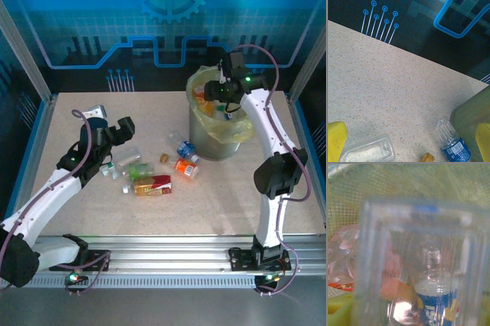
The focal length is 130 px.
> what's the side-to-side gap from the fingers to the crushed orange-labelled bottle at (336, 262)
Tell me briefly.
Just about 6.0 centimetres to the left.
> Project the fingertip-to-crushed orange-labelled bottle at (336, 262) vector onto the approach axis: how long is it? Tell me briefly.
Still 1.9 centimetres.
